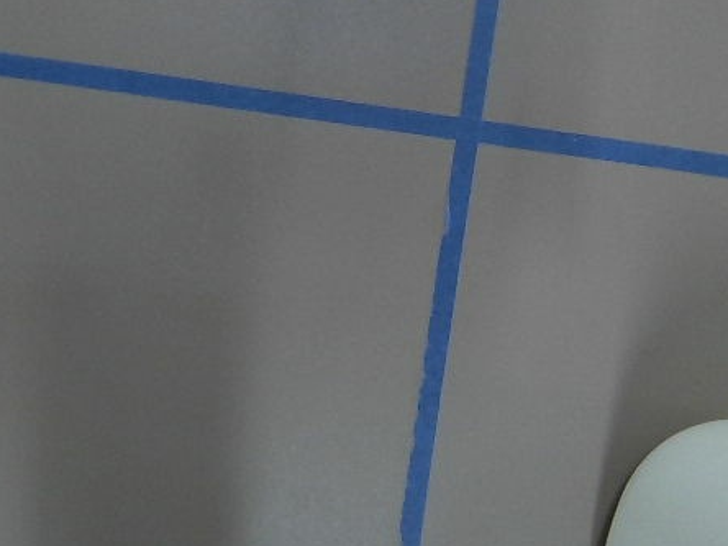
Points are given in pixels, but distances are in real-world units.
Kindly provide the distance between the point at <541, 517> and the point at <138, 451>.
=> About 7.2 in.
What distance separates the point at <182, 528> from the camera?
=> About 13.1 in.
Given 6 in, is the point at <494, 518> nearer the camera than that? Return a boolean.
=> False
what is distance between the point at <494, 518> and the point at <443, 464>
=> About 1.3 in.
I'd like the distance from the camera to the point at <541, 517>.
=> About 13.4 in.
Tell me the distance between the camera and the point at <602, 345>.
=> About 13.4 in.
